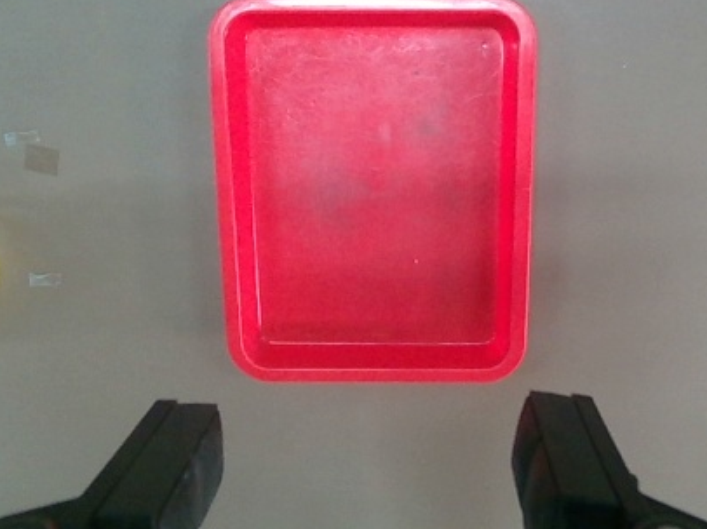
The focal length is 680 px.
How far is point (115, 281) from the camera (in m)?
0.617
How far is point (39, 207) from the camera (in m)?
0.604
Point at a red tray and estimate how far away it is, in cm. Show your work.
Pixel: (371, 117)
Edges: (218, 188), (530, 188)
Size in pixels = 530 - 218 = 312 px
Real size ≈ 26.3 cm
Depth = focal length · real size / size in pixels = 680 · 26.3 / 312 = 57.3 cm
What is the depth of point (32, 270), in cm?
61.6
